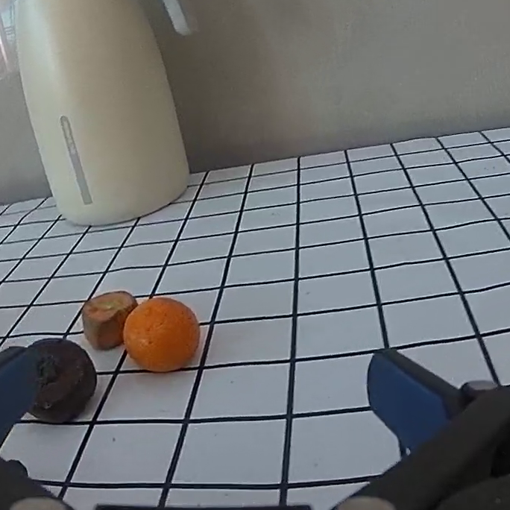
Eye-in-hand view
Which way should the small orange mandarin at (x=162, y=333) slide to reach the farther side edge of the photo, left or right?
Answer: Right
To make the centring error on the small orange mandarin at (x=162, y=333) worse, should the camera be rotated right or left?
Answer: Right
